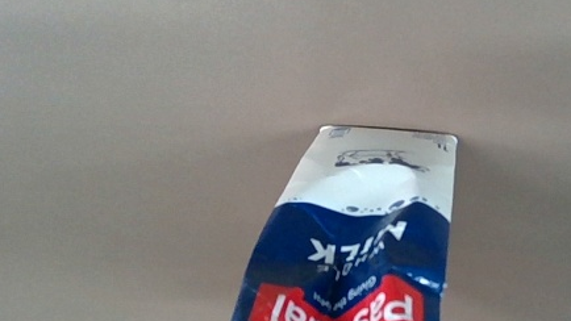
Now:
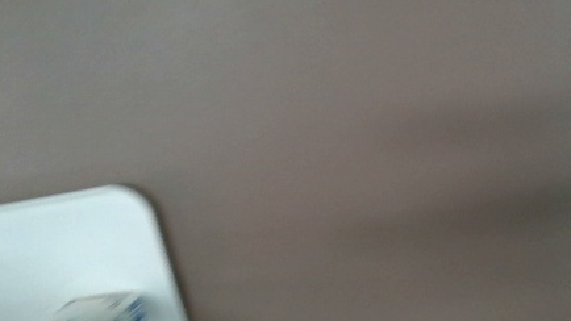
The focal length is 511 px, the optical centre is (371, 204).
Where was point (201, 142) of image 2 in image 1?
out of view
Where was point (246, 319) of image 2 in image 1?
out of view
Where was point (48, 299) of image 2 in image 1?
out of view
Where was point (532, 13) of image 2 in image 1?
out of view
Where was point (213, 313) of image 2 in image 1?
out of view
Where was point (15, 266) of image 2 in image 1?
out of view
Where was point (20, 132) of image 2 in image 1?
out of view
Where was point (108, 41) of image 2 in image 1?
out of view
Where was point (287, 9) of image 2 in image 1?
out of view
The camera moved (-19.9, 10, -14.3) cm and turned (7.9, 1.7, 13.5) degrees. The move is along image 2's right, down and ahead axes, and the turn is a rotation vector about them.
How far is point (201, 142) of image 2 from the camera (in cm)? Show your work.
In image 1: out of view, so can't triangulate
Depth ≈ 43.9 cm
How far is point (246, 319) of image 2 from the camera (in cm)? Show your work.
In image 1: out of view, so can't triangulate
Depth ≈ 48.7 cm
